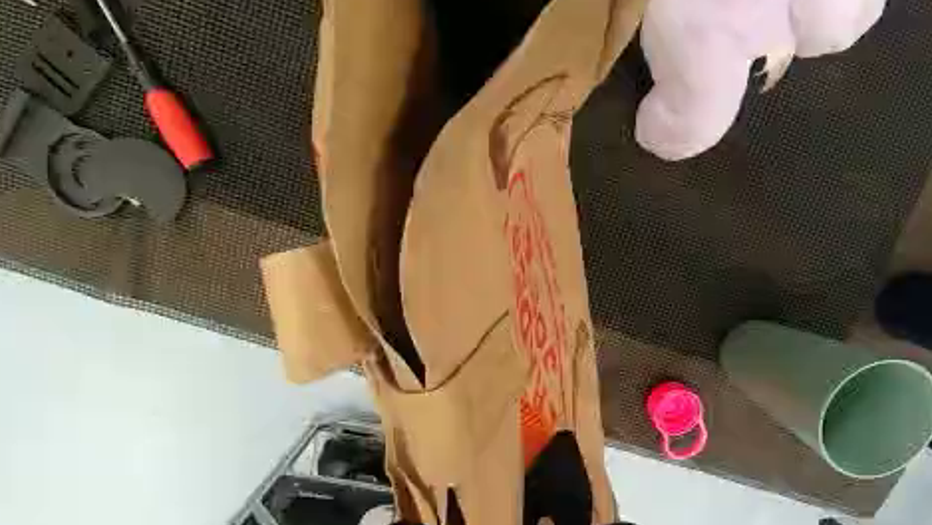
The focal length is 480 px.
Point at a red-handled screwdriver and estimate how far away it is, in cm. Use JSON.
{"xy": [181, 136], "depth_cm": 39.2}
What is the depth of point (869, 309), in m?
0.495
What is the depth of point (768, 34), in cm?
32.5
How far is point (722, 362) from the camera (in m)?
0.494
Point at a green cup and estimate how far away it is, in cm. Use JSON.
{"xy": [861, 406], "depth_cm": 38.2}
